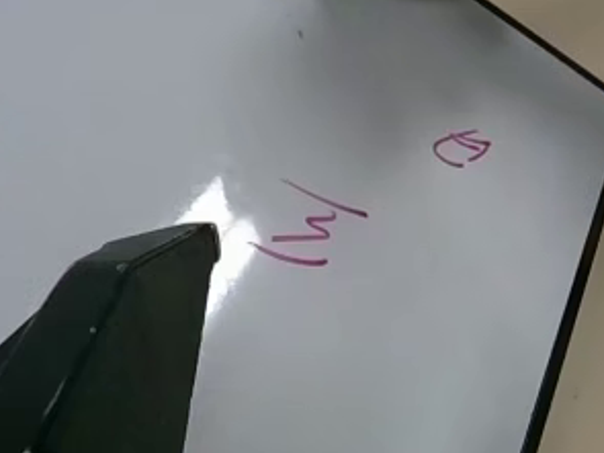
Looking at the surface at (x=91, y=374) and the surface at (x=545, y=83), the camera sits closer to the surface at (x=91, y=374).
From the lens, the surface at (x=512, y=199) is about 25 centimetres away.
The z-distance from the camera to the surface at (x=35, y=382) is 7 centimetres.
